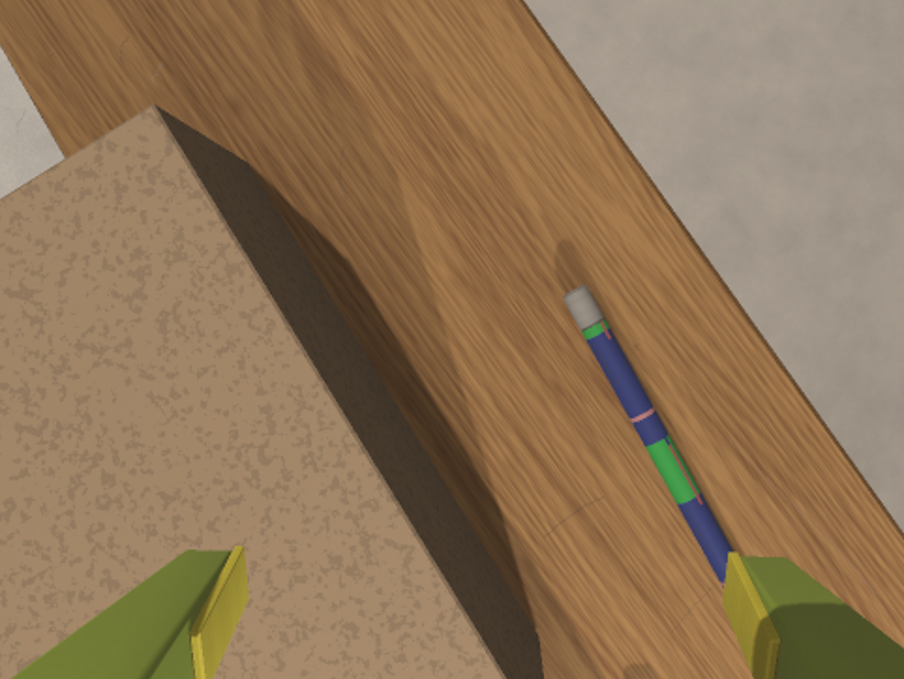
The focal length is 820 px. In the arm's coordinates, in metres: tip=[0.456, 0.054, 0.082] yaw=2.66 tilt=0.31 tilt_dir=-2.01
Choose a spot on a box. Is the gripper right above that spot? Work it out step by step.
Box: at (164, 430)
Spot straight below the gripper: (495, 421)
Error right in the picture ≈ -0.085 m
Error up in the picture ≈ 0.007 m
Picture right, in the arm's axes = (cos(yaw), sin(yaw)) = (cos(2.66), sin(2.66)) = (-0.886, 0.463)
Picture up, in the arm's axes = (-sin(yaw), cos(yaw)) = (-0.463, -0.886)
Move = error right × picture right + error up × picture up = -0.085 × (-0.886, 0.463) + 0.007 × (-0.463, -0.886) = (0.072, -0.046) m
Target = tip + move = (0.456, 0.054) + (0.072, -0.046) = (0.528, 0.008) m
Length of the move = √(0.072² + (-0.046)²) = 0.085 m
Lined up (within 0.02 m)? 0.085 ≥ 0.02, so no
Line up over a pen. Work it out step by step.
Pen: at (649, 428)
Spot straight below the gripper: (495, 421)
Error right in the picture ≈ 0.052 m
Error up in the picture ≈ 0.000 m
Picture right, in the arm's axes = (cos(yaw), sin(yaw)) = (cos(2.66), sin(2.66)) = (-0.886, 0.463)
Picture up, in the arm's axes = (-sin(yaw), cos(yaw)) = (-0.463, -0.886)
Move = error right × picture right + error up × picture up = 0.052 × (-0.886, 0.463) + 0.000 × (-0.463, -0.886) = (-0.046, 0.024) m
Target = tip + move = (0.456, 0.054) + (-0.046, 0.024) = (0.410, 0.078) m
Length of the move = √((-0.046)² + 0.024²) = 0.052 m
Lined up to begin with (within 0.02 m)? 0.052 ≥ 0.02, so no
